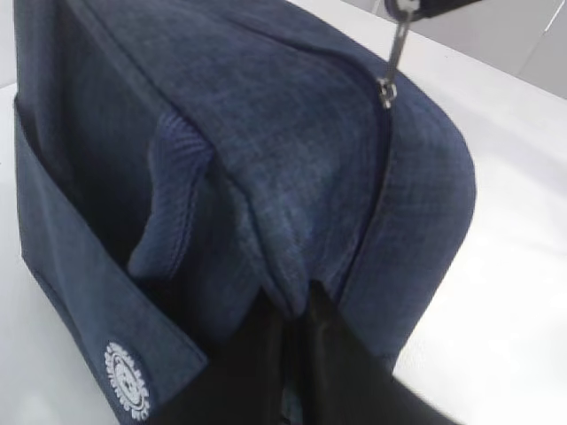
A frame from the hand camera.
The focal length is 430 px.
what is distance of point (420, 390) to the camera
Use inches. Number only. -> 11.0
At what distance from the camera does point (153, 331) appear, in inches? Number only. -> 5.4
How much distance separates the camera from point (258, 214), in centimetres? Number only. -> 9.4
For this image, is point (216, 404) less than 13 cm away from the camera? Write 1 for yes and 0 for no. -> 1
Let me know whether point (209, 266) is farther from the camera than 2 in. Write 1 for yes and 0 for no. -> 1
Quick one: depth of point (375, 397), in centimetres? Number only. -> 6.8
